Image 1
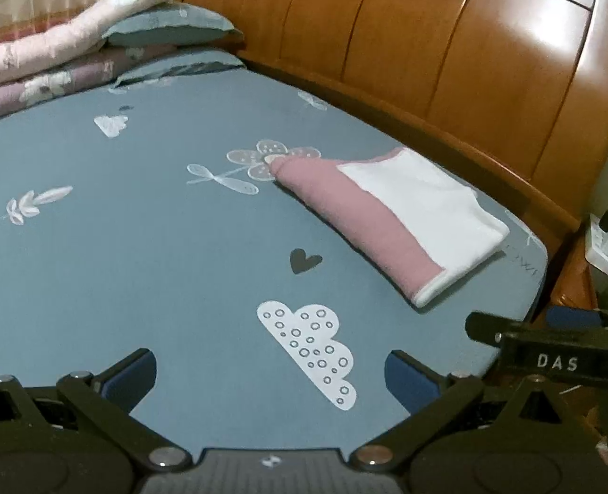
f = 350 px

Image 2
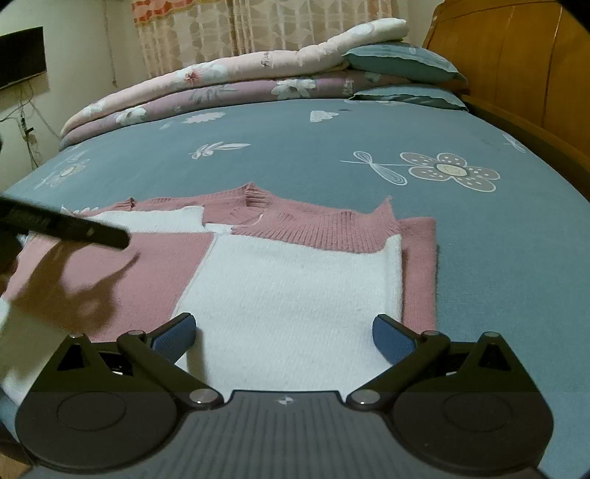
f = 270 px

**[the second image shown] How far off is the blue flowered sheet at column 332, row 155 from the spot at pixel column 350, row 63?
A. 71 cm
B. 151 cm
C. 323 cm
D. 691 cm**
A

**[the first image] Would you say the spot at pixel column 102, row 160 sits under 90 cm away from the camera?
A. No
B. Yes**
B

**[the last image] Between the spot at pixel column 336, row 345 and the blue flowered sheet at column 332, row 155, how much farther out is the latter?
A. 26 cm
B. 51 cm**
A

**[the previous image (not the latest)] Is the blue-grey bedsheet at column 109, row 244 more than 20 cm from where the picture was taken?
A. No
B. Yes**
B

